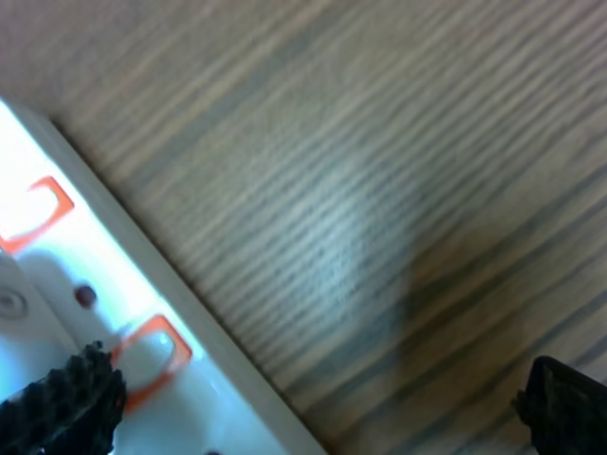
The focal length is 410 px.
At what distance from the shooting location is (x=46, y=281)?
112 mm

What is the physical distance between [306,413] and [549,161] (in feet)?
0.327

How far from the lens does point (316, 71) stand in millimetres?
128

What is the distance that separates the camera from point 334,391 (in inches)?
4.67

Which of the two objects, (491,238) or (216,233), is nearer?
(491,238)

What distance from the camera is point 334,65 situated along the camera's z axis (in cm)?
12.7

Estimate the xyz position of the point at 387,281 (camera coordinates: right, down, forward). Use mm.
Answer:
(24, 16, 118)

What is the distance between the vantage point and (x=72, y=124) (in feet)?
0.486

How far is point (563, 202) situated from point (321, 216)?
68 millimetres

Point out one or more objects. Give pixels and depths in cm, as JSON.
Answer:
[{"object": "socket", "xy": [4, 291], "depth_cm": 9.4}, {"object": "red-rimmed switch", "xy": [151, 354], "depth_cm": 10.9}]

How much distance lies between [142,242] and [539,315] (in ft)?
0.383

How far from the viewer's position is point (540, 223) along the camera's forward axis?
10.9 centimetres

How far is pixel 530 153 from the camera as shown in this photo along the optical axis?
0.111 m

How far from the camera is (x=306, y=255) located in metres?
0.124

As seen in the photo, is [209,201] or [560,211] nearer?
[560,211]

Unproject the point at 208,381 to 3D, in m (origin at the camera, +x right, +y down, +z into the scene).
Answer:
(-0.024, 0.039, 0.107)

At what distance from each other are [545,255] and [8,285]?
0.436 feet

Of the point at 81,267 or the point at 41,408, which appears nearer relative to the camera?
the point at 41,408
